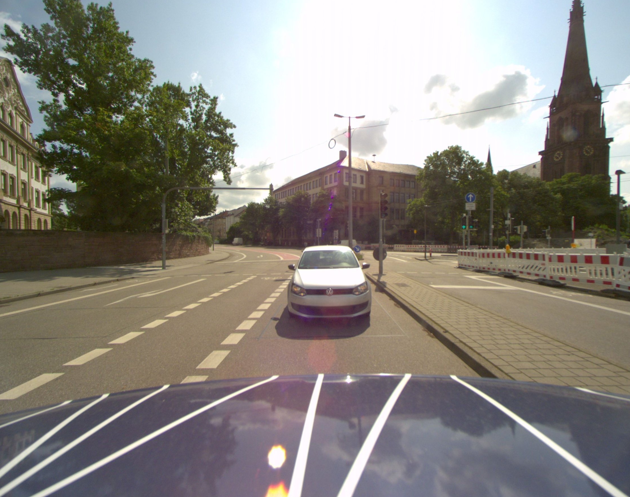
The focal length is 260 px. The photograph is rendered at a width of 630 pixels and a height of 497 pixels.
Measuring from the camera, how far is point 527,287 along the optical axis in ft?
30.5

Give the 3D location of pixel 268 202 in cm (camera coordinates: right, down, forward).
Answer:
(-1405, -1409, 7875)

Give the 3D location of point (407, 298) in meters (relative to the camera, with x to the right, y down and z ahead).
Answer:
(2.40, 1.30, 6.65)

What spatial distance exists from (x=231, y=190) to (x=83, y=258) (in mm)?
10045

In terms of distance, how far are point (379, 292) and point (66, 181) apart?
71.2 ft

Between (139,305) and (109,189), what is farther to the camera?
(109,189)

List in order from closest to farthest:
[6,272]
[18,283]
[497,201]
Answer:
[18,283]
[6,272]
[497,201]

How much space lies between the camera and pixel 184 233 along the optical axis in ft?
83.6

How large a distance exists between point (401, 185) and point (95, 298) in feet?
259

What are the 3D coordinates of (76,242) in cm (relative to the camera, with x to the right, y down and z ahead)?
(-1471, -38, 1627)

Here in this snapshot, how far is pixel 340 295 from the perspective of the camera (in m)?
4.56

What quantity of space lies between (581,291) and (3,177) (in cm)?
5225

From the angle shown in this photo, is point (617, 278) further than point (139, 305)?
Yes

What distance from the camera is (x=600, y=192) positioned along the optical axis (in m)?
58.8

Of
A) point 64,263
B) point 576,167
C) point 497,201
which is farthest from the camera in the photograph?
point 576,167

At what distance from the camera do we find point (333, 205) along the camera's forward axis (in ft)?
175

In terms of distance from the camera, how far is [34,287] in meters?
10.3

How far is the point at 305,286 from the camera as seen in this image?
485 centimetres

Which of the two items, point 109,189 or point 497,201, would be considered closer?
point 109,189

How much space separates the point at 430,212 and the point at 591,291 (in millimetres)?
45545

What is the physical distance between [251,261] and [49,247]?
1239cm

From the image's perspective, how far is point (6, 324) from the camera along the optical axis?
19.6ft

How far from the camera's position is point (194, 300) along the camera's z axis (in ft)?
25.6
